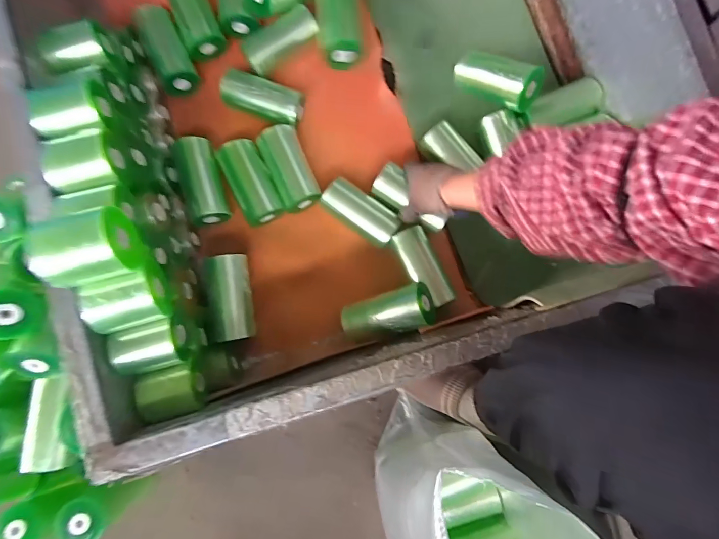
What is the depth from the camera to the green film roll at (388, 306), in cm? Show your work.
Edge pixels: (344, 331), (432, 299)
Actual size across the line of sight ≈ 13.3 cm
Apparent size = √((432 - 344)² + (331 - 299)²) = 94 px
Focal length ≈ 370 px
Depth = focal length · actual size / apparent size = 370 · 13.3 / 94 = 52.4 cm
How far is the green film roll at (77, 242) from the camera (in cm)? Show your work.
Edge pixels: (25, 261), (139, 234)
Actual size across the line of sight ≈ 11.3 cm
Apparent size = √((139 - 25)² + (261 - 234)²) = 117 px
Depth = focal length · actual size / apparent size = 370 · 11.3 / 117 = 35.7 cm
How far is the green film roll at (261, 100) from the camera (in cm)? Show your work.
Edge pixels: (220, 82), (302, 113)
Actual size across the line of sight ≈ 13.9 cm
Apparent size = √((302 - 220)² + (113 - 82)²) = 88 px
Depth = focal length · actual size / apparent size = 370 · 13.9 / 88 = 58.4 cm
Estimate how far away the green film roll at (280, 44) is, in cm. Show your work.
Edge pixels: (249, 64), (311, 13)
Actual size across the line of sight ≈ 13.1 cm
Apparent size = √((311 - 249)² + (64 - 13)²) = 80 px
Depth = focal length · actual size / apparent size = 370 · 13.1 / 80 = 60.6 cm
